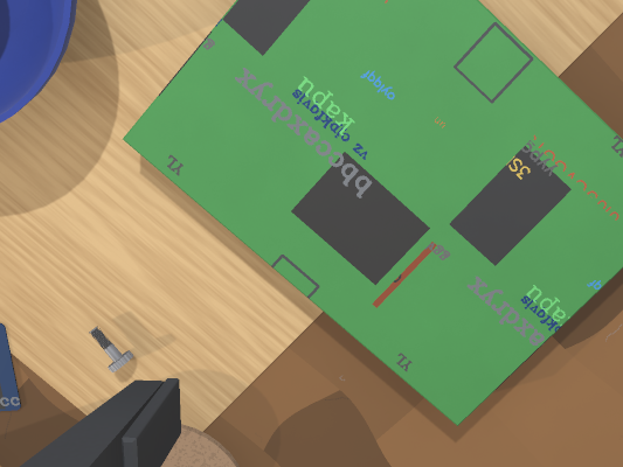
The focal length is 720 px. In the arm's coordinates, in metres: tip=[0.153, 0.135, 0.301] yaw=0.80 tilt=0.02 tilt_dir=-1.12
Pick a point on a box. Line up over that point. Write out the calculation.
Box: at (403, 162)
Spot straight below the gripper: (419, 180)
Offset right in the picture ~ -0.008 m
Offset up in the picture ~ 0.009 m
Picture right, in the arm's axes = (cos(yaw), sin(yaw)) = (cos(0.80), sin(0.80)) = (0.697, 0.717)
Picture up, in the arm's axes = (-sin(yaw), cos(yaw)) = (-0.717, 0.697)
Move = offset right * picture right + offset up * picture up = -0.008 * (0.697, 0.717) + 0.009 * (-0.717, 0.697) = (-0.012, 0.001) m
Goal = tip + move = (0.153, 0.135) + (-0.012, 0.001) = (0.141, 0.136) m
Length of the move = sqrt((-0.012)**2 + 0.001**2) = 0.012 m
Lined up to begin with (within 0.02 m)? 0.012 < 0.02, so yes
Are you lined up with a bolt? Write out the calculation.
Bolt: at (111, 350)
Spot straight below the gripper: (419, 180)
Offset right in the picture ~ -0.168 m
Offset up in the picture ~ -0.103 m
Picture right, in the arm's axes = (cos(yaw), sin(yaw)) = (cos(0.80), sin(0.80)) = (0.697, 0.717)
Picture up, in the arm's axes = (-sin(yaw), cos(yaw)) = (-0.717, 0.697)
Move = offset right * picture right + offset up * picture up = -0.168 * (0.697, 0.717) + (-0.103) * (-0.717, 0.697) = (-0.043, -0.192) m
Goal = tip + move = (0.153, 0.135) + (-0.043, -0.192) = (0.110, -0.057) m
Length of the move = sqrt((-0.043)**2 + (-0.192)**2) = 0.197 m
Lined up (within 0.02 m)? 0.197 >= 0.02, so no
